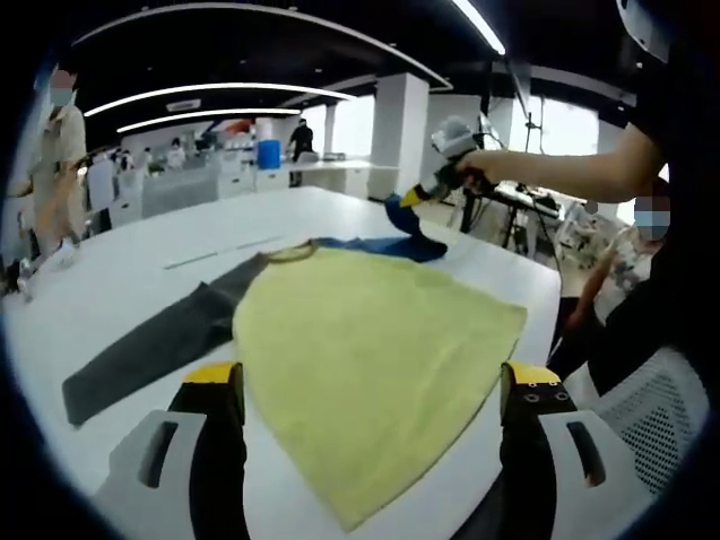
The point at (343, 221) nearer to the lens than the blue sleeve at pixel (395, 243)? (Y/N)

N

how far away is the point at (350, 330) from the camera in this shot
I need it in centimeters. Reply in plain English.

The camera is separated from the point at (350, 330) by 28.8 cm.

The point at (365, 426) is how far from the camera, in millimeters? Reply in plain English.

The distance between the lens and the point at (365, 426) is 176 mm.

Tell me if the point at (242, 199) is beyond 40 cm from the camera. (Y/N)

Y

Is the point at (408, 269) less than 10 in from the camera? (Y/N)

N

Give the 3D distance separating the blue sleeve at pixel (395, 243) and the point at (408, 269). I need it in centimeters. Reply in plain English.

The segment joining the blue sleeve at pixel (395, 243) and the point at (408, 269) has a length of 13.0 cm.

